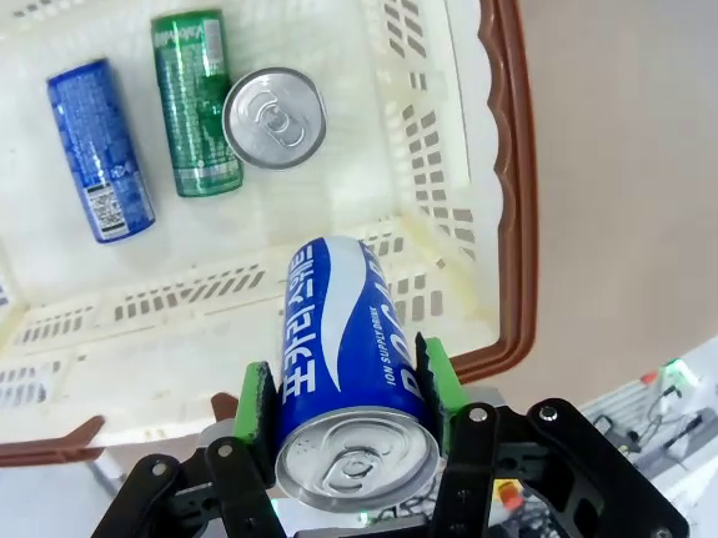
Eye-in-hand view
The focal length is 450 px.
> In the real world, how wide is the held can located at x=344, y=350? I need it in inches. Return JSON.
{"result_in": 1.6}
> depth from camera for the held can located at x=344, y=350
I need it in inches. Return JSON.
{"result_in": 5.2}
> Measure the blue can located at x=101, y=150 to the green can located at x=196, y=100, straight line. I need it in inches. Return JSON.
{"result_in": 3.0}
